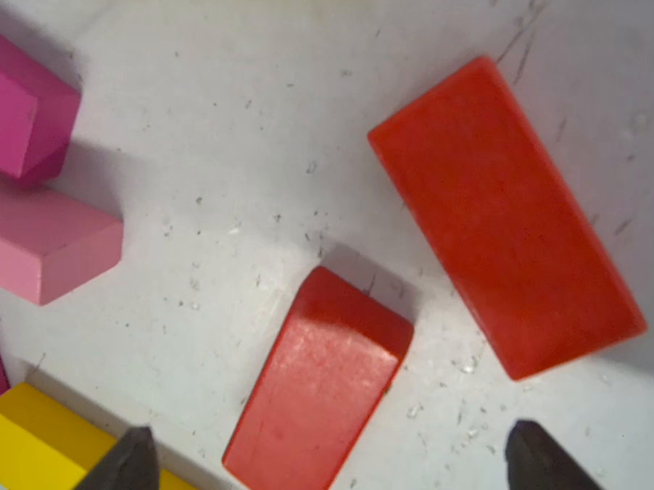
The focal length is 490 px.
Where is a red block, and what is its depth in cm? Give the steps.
Position in the image: (319, 395)
Endpoints: (263, 368), (364, 428)
Span in the image = sqrt((364 - 263)^2 + (428 - 368)^2) = 117 px
Physical span ≈ 2.8 cm
Depth = focal length * physical span / span in the image = 490 * 2.8 / 117 = 11.7 cm
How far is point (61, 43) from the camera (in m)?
0.144
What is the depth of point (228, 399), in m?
0.151
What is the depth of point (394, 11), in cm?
11.1
